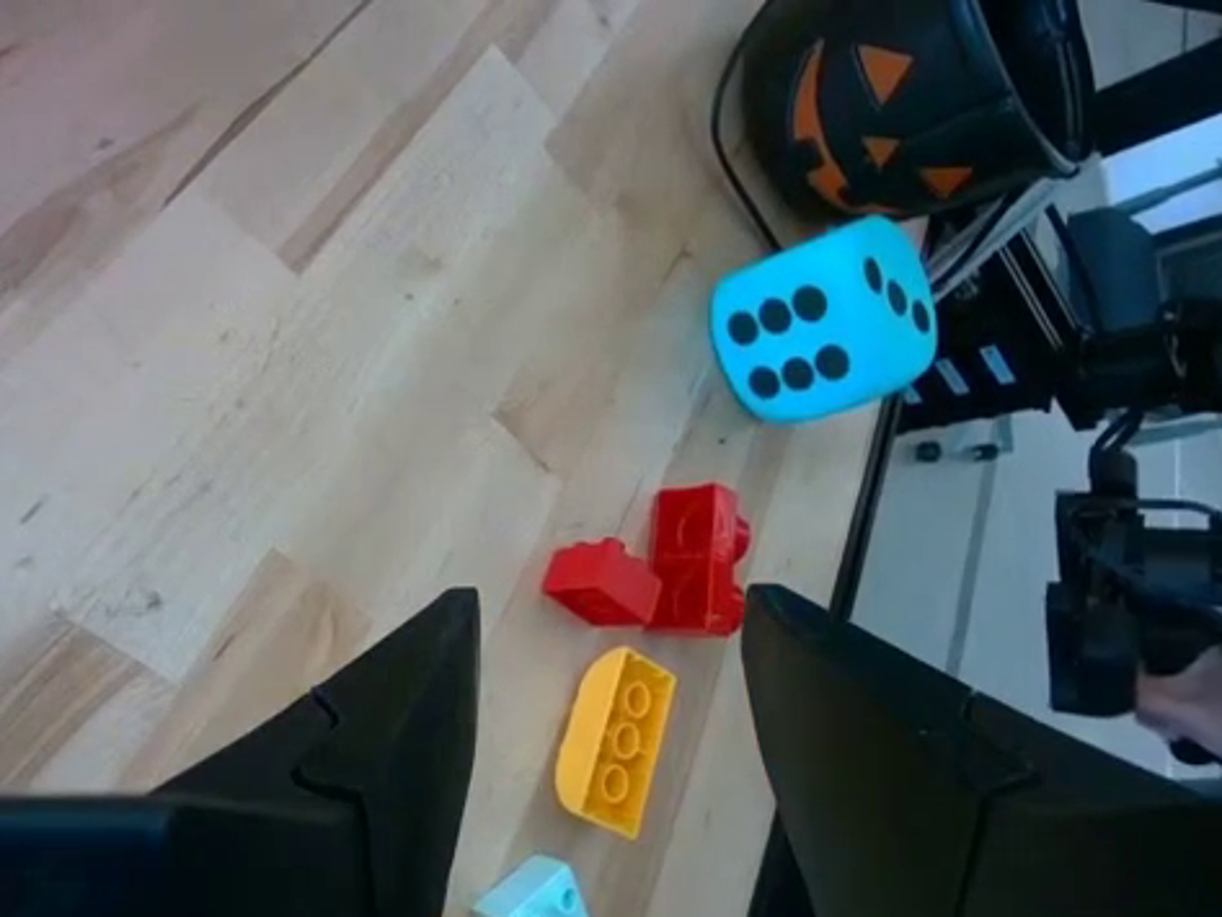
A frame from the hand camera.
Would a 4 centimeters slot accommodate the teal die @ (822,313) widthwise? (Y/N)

N.

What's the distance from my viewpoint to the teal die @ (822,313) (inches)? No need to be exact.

15 inches.

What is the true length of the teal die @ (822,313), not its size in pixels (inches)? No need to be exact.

4 inches.

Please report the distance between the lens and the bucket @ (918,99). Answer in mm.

395 millimeters.

